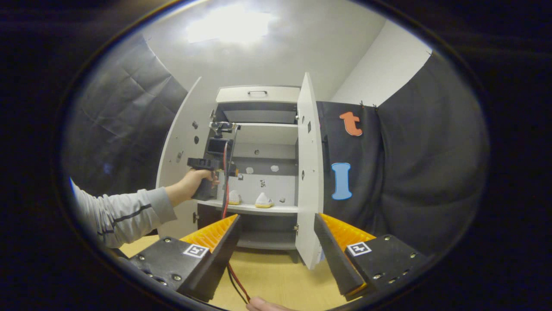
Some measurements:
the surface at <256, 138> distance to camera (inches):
33.0
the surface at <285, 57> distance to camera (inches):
58.2
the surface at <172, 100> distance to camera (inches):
30.3
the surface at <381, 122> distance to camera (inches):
39.4
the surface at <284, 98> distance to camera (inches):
27.8
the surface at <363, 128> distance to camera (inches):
40.6
